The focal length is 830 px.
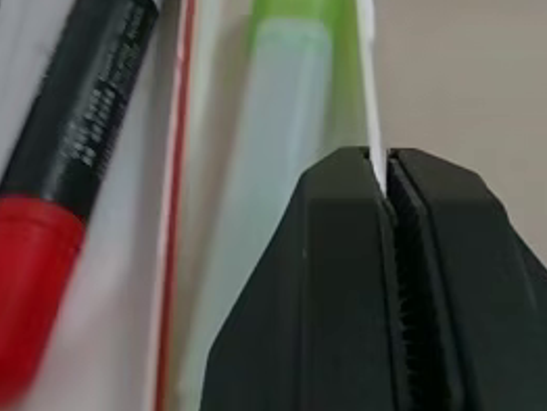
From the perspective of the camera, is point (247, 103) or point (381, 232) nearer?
point (381, 232)

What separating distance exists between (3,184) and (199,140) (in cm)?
4.0

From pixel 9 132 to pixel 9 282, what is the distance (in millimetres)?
45

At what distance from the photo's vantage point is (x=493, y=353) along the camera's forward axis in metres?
0.066

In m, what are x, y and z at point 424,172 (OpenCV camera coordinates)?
(0.016, -0.004, 0.087)

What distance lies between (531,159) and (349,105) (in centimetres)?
4.2

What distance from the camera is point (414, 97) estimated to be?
0.183 metres

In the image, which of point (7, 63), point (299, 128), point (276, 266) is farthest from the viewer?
point (7, 63)

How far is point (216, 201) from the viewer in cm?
16.3

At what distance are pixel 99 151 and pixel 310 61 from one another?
0.044m

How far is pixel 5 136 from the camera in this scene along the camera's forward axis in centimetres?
17.5

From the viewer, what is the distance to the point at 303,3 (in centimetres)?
16.6

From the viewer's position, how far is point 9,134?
0.572ft

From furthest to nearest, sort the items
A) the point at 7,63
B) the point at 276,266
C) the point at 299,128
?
the point at 7,63 → the point at 299,128 → the point at 276,266

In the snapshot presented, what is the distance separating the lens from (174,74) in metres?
0.182

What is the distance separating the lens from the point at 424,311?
0.072 metres

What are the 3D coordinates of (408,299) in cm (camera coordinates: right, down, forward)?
(1.2, 0.9, 7.7)

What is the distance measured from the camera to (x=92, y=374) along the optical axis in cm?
14.7

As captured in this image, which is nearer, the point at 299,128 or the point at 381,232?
the point at 381,232

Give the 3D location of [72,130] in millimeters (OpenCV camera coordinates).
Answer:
(-38, -14, 157)
